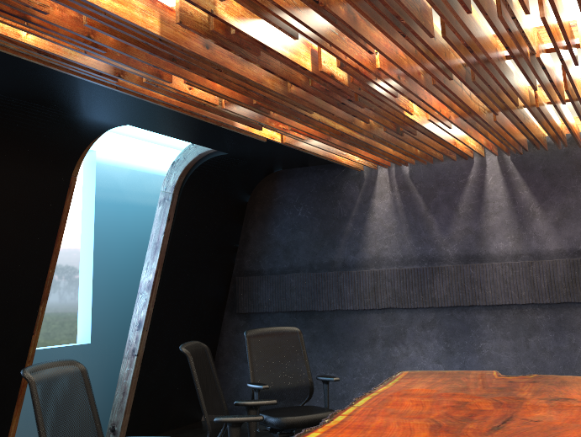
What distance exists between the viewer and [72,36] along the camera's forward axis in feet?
13.0

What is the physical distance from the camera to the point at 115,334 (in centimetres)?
919

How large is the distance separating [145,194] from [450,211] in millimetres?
3969

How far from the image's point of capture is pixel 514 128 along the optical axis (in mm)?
7436

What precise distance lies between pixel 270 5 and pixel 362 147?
4020 mm

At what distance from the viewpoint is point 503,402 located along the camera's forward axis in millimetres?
4705

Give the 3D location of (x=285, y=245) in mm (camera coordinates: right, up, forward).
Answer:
(-63, -329, 9541)

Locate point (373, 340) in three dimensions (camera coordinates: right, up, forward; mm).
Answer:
(973, -1397, 8948)

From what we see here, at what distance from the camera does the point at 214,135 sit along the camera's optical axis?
23.7 feet

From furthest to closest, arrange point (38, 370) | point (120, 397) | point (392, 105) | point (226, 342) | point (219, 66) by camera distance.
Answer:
point (226, 342) > point (120, 397) > point (392, 105) > point (219, 66) > point (38, 370)

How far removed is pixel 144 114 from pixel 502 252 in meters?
4.35

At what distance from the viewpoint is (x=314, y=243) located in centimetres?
936

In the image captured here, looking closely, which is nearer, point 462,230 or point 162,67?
point 162,67

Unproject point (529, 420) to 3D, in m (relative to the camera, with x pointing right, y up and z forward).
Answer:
(1.24, -1.03, 4.04)

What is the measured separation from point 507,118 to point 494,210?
219 centimetres

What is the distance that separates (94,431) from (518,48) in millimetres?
3221

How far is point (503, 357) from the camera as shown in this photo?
8290 millimetres

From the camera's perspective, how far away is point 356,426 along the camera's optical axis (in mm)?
4106

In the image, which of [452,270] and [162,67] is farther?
[452,270]

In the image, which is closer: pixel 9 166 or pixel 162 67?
pixel 162 67

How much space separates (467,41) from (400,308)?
496cm

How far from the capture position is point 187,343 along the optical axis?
4995 mm

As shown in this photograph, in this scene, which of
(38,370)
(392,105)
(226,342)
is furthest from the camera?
(226,342)
